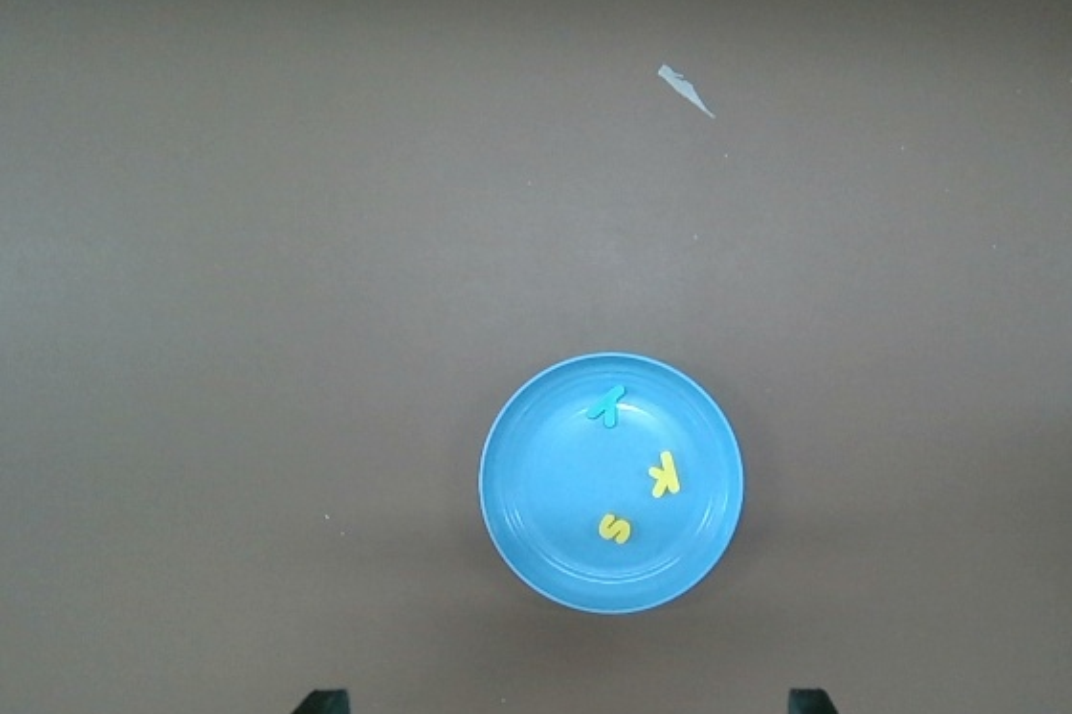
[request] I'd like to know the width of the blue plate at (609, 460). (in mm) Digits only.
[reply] 196
